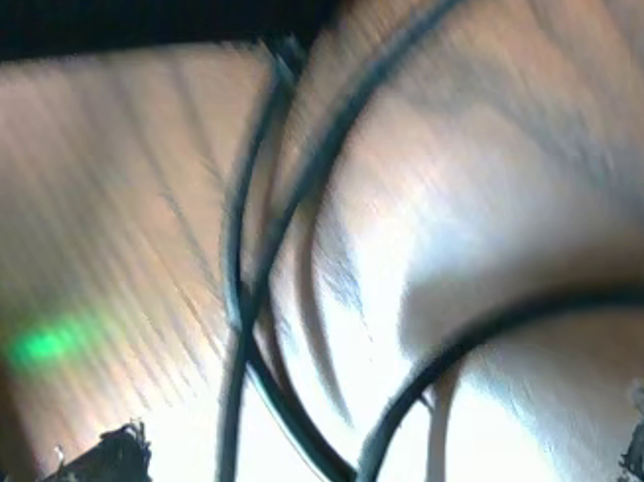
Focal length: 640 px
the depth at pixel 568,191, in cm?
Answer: 10.6 cm.
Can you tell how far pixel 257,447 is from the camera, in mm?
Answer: 151 mm.
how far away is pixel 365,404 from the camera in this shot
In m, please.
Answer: 0.133 m.
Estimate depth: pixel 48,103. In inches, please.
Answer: 7.1 in.
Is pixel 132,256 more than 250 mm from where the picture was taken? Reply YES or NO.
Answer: NO.
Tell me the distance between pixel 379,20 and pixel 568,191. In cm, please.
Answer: 4.9 cm.
